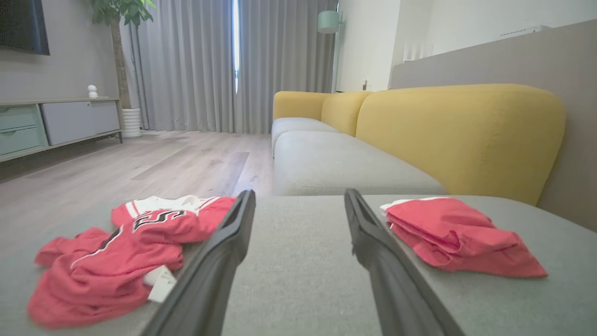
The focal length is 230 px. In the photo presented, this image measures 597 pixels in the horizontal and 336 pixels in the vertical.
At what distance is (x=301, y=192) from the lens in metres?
0.694

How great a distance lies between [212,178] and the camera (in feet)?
5.576

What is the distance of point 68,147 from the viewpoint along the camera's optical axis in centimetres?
227.0

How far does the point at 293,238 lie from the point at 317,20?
354.4cm

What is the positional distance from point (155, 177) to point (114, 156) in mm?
830

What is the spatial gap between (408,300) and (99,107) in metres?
2.985

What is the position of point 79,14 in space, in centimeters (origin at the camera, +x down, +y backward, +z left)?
(-172.8, -223.1, 230.6)

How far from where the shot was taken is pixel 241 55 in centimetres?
341.5

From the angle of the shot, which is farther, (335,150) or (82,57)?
(82,57)

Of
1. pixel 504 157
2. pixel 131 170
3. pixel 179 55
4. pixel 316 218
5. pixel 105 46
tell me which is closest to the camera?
pixel 316 218

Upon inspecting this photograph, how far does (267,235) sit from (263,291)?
0.103 meters

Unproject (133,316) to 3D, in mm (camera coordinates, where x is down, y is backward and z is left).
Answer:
(135, -215, 161)

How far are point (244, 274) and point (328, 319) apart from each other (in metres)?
0.109

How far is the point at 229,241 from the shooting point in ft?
0.245

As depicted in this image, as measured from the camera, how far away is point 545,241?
0.373m

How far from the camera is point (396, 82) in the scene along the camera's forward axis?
1.810m

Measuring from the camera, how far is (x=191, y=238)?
29.5 cm

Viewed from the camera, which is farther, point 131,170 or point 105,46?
point 105,46

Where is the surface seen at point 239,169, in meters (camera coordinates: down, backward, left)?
(-0.077, -1.932, 0.493)

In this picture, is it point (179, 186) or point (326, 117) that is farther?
point (326, 117)

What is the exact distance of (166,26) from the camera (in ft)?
10.420

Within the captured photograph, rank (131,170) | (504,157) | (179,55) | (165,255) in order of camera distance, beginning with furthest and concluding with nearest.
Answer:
1. (179,55)
2. (131,170)
3. (504,157)
4. (165,255)
